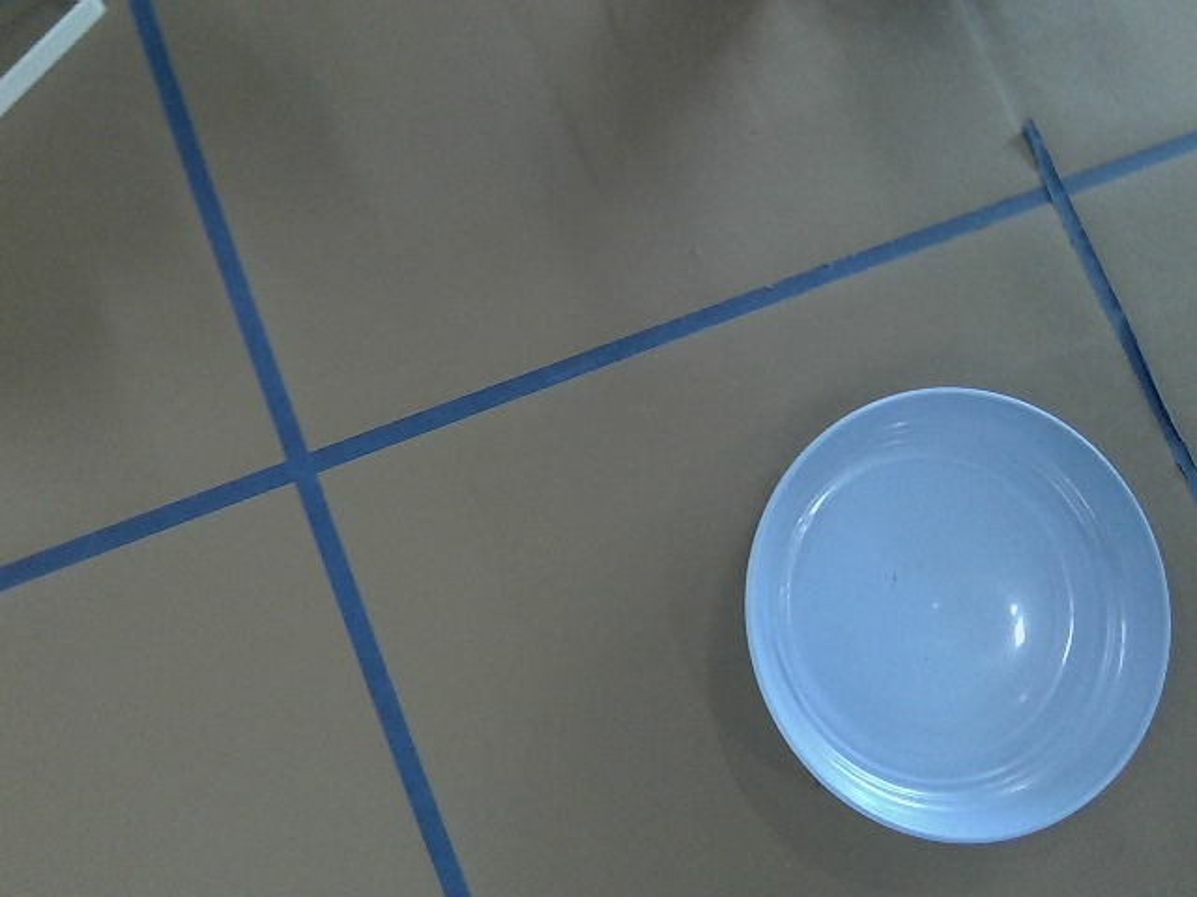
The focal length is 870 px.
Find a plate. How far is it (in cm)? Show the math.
Location: (958, 598)
Opposite edges: (958, 389), (958, 841)
Span in the image = 841 - 389 = 452 px
True span ~ 20.2 cm
Distance = focal length * true span / span in the image = 870 * 20.2 / 452 = 38.9 cm
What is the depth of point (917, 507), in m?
0.417
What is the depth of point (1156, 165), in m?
0.464
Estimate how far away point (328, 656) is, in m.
0.378
